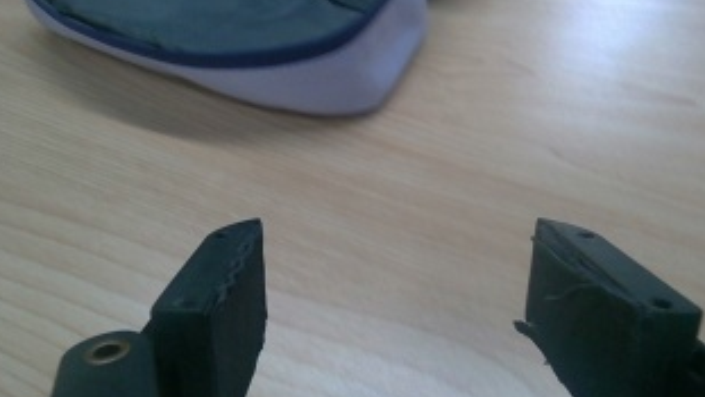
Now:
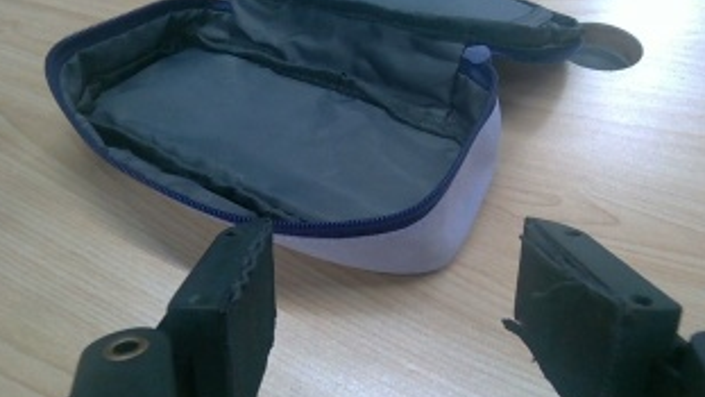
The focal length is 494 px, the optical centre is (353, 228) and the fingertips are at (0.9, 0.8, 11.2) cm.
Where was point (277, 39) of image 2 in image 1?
out of view
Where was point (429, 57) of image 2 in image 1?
out of view
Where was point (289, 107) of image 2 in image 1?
out of view
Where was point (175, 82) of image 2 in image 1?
out of view
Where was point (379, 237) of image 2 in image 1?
[305, 64]
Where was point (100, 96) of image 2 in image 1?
out of view
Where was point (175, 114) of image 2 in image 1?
[131, 6]
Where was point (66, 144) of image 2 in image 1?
[28, 41]
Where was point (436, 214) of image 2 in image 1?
[360, 51]
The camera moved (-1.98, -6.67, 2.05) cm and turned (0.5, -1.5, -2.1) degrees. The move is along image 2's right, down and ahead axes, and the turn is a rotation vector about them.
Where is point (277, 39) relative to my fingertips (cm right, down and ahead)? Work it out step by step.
Match in image 1: out of view, so can't triangulate
Depth: about 28.8 cm
Right of the camera = (x - centre x) * depth / focal length = (277 - 353) * 28.8 / 494 = -4.4 cm
Down from the camera = (y - centre y) * depth / focal length = (39 - 228) * 28.8 / 494 = -11.0 cm
Offset = (right, down, depth) - fingertips = (-4.4, -11.0, 28.8) - (0.9, 0.8, 11.2) = (-5.3, -11.8, 17.6) cm
Between the fingers? no
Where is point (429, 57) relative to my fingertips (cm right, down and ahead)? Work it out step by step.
Match in image 1: out of view, so can't triangulate
Depth: about 24.7 cm
Right of the camera = (x - centre x) * depth / focal length = (429 - 353) * 24.7 / 494 = 3.8 cm
Down from the camera = (y - centre y) * depth / focal length = (57 - 228) * 24.7 / 494 = -8.5 cm
Offset = (right, down, depth) - fingertips = (3.8, -8.5, 24.7) - (0.9, 0.8, 11.2) = (2.9, -9.3, 13.5) cm
Between the fingers? no
